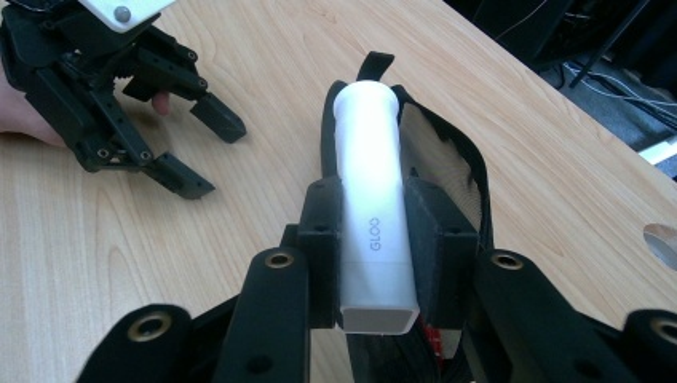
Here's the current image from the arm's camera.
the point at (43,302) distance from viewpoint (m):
0.192
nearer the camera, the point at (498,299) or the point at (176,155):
point at (498,299)
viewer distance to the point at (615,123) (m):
1.463
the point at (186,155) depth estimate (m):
0.268
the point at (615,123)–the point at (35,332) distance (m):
1.888
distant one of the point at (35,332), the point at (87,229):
point at (87,229)
